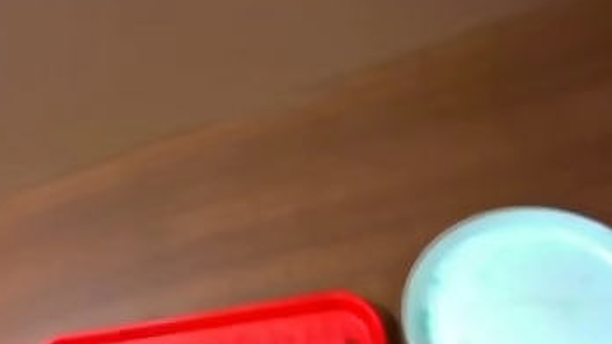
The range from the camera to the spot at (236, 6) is 64.1 cm.
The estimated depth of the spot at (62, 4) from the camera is 60.6 cm.
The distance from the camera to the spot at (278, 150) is 69.3 cm.
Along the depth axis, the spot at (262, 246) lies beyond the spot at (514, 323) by 13.4 cm.
